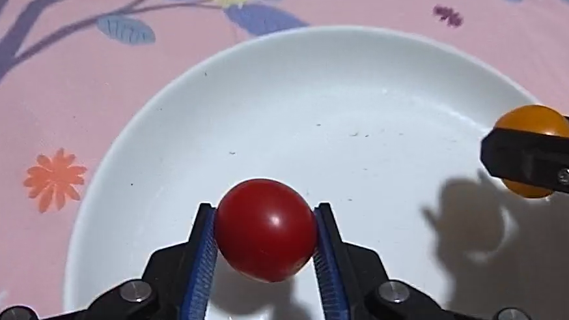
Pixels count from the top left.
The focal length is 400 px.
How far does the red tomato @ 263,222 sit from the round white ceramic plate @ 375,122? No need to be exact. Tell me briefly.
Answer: Estimated: 115 mm.
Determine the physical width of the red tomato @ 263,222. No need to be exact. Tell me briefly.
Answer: Approximately 30 mm.
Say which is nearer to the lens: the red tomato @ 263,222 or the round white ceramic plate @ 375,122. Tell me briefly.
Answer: The red tomato, by the look of it.
